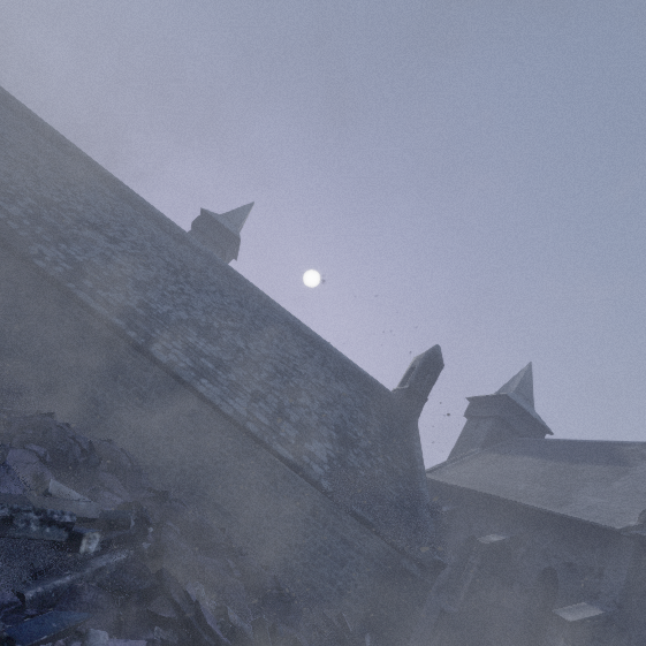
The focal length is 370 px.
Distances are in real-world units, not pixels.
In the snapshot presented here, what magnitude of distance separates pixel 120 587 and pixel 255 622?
1.99 metres

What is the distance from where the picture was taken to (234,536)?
36.8 ft

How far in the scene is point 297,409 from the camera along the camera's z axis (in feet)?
46.7

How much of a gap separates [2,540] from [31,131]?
71.0ft

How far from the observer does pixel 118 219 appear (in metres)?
16.7

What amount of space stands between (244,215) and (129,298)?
77.0ft

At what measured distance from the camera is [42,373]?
10916mm

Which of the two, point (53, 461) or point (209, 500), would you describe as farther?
point (209, 500)

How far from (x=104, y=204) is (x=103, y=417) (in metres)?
11.0

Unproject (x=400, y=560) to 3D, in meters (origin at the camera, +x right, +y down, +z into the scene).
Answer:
(2.46, 7.54, 12.15)

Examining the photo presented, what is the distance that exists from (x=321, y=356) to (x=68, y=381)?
10.8 meters

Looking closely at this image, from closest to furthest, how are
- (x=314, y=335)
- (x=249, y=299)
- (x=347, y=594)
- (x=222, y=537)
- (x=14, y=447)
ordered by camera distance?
(x=14, y=447) < (x=222, y=537) < (x=347, y=594) < (x=249, y=299) < (x=314, y=335)

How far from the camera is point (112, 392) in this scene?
11.3 meters

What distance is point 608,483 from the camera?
1545 centimetres

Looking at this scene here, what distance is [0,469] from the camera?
4.83m

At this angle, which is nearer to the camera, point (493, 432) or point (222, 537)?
point (222, 537)

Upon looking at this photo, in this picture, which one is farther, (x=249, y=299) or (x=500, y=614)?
(x=249, y=299)

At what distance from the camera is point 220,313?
623 inches

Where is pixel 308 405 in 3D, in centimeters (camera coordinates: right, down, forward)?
(-60, 326, 1480)

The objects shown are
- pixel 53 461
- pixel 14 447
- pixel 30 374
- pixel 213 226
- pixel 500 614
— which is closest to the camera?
pixel 14 447

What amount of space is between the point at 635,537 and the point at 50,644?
50.5 ft

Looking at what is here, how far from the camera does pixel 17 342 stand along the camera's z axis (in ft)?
35.9

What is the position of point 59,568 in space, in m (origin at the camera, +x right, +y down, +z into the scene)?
(-2.85, 2.64, 4.10)
